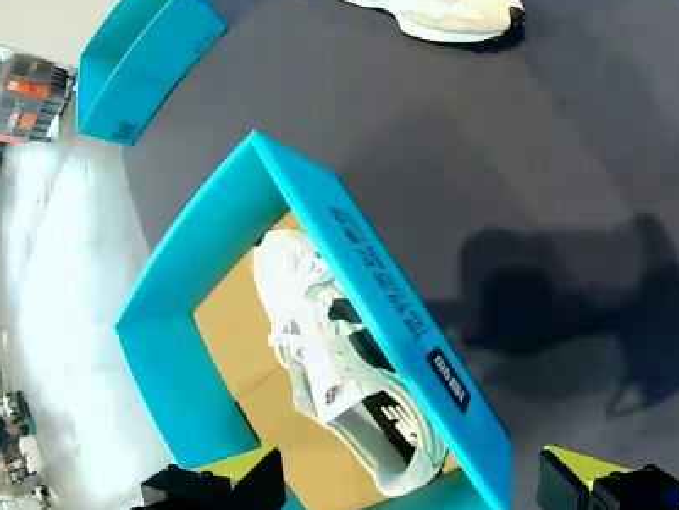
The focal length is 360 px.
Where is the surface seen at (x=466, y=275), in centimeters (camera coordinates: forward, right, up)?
(34.2, 12.6, -1.9)

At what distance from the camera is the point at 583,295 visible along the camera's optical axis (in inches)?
11.34

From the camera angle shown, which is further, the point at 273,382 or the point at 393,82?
the point at 273,382

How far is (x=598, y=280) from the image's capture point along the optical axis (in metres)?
0.28

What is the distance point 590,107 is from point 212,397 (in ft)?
1.88

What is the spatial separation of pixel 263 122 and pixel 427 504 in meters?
0.51

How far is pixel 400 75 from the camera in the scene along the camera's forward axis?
393 mm

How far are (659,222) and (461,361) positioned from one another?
0.26 metres

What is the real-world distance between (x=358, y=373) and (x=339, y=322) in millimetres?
52

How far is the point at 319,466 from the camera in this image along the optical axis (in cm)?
39.5

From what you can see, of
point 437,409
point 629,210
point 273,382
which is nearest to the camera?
point 437,409

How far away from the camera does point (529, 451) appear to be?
29.4 centimetres

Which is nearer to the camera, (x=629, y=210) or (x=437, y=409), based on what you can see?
(x=437, y=409)

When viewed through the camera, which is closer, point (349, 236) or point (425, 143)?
point (349, 236)

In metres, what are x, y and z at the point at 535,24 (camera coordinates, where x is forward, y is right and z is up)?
(0.325, 0.213, 0.298)

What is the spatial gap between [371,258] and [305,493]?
1.084ft

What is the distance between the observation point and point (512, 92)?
13.15 inches

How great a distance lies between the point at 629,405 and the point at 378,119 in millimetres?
422

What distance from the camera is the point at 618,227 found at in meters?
0.28

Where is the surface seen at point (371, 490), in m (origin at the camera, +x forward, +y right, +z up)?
(0.363, 0.028, -0.280)

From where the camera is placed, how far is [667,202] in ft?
0.83

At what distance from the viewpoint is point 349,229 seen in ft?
1.05

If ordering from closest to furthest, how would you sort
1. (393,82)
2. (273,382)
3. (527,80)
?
(527,80) < (393,82) < (273,382)
